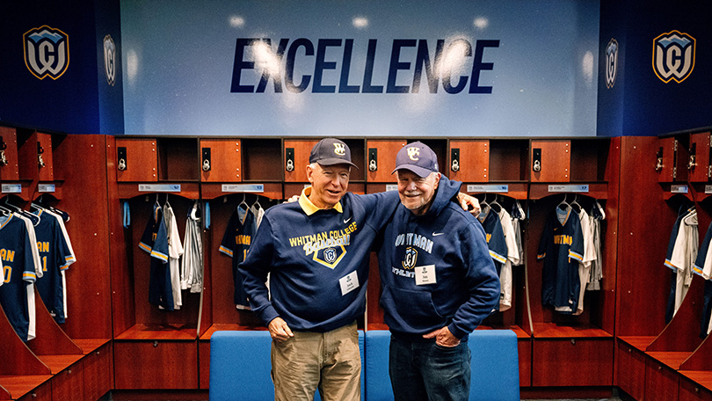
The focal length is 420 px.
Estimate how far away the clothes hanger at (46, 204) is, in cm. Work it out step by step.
Opposite edges: (32, 200), (70, 219)
Real size: about 32.9 cm
Apparent size = sqrt((70 - 32)^2 + (219 - 200)^2) = 42 px
Depth = focal length * real size / apparent size = 420 * 32.9 / 42 = 329.0 cm
